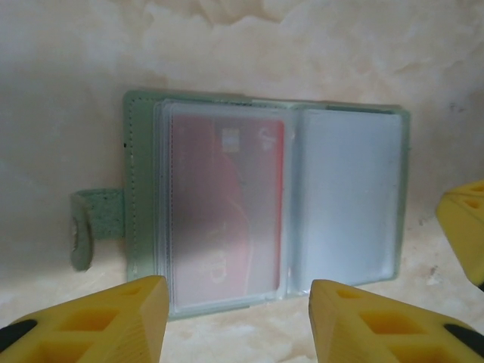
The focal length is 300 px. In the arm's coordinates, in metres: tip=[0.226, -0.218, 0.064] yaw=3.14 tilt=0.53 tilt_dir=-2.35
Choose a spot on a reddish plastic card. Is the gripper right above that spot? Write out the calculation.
Reddish plastic card: pixel (227, 212)
Spot straight below the gripper: (200, 250)
Error right in the picture ≈ 0.012 m
Error up in the picture ≈ 0.017 m
Picture right, in the arm's axes = (cos(yaw), sin(yaw)) = (cos(3.14), sin(3.14)) = (-1.000, 0.002)
Picture up, in the arm's axes = (-sin(yaw), cos(yaw)) = (-0.002, -1.000)
Move = error right · picture right + error up · picture up = 0.012 · (-1.000, 0.002) + 0.017 · (-0.002, -1.000) = (-0.012, -0.017) m
New position = tip + move = (0.226, -0.218) + (-0.012, -0.017) = (0.214, -0.235) m
Length of the move = √((-0.012)² + (-0.017)²) = 0.021 m
Lined up (within 0.02 m)? 0.021 ≥ 0.02, so no
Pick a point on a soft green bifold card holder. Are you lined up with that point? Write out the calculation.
Soft green bifold card holder: pixel (344, 204)
Spot straight below the gripper: (200, 250)
Error right in the picture ≈ 0.079 m
Error up in the picture ≈ 0.017 m
Picture right, in the arm's axes = (cos(yaw), sin(yaw)) = (cos(3.14), sin(3.14)) = (-1.000, 0.002)
Picture up, in the arm's axes = (-sin(yaw), cos(yaw)) = (-0.002, -1.000)
Move = error right · picture right + error up · picture up = 0.079 · (-1.000, 0.002) + 0.017 · (-0.002, -1.000) = (-0.079, -0.017) m
New position = tip + move = (0.226, -0.218) + (-0.079, -0.017) = (0.147, -0.235) m
Length of the move = √((-0.079)² + (-0.017)²) = 0.081 m
Lined up (within 0.02 m)? 0.081 ≥ 0.02, so no
